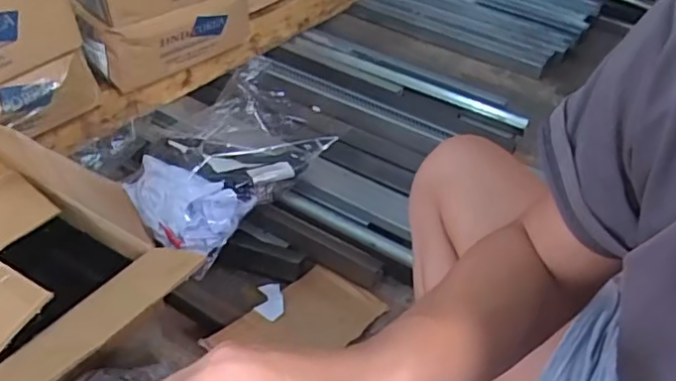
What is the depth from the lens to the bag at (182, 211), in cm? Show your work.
Edges: (124, 185), (236, 228)
True span parallel to the image plane ≈ 19.5 cm
Span in the image = sqrt((236 - 124)^2 + (228 - 185)^2) = 120 px
Focal length ≈ 590 px
Distance from the camera = focal length * true span / span in the image = 590 * 19.5 / 120 = 95.9 cm
